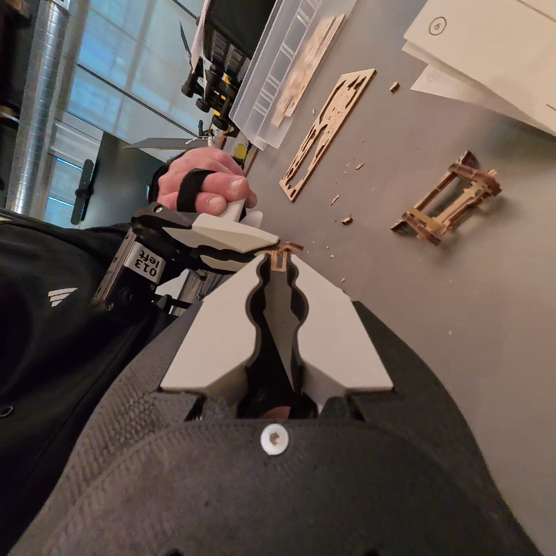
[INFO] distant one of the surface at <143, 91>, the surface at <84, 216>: The surface at <143, 91>
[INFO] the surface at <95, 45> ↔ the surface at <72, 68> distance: 0.50 m
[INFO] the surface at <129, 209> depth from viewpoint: 3.45 m
